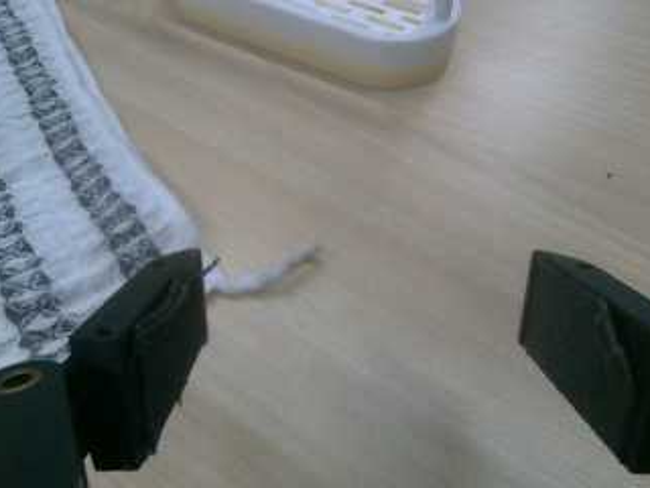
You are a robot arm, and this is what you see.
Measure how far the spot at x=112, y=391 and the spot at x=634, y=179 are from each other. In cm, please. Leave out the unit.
19.4
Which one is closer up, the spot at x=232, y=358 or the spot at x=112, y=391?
spot at x=112, y=391
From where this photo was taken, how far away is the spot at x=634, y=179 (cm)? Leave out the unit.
17.3
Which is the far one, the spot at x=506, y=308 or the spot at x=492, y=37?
spot at x=492, y=37
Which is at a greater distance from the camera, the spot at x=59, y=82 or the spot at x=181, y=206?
spot at x=59, y=82
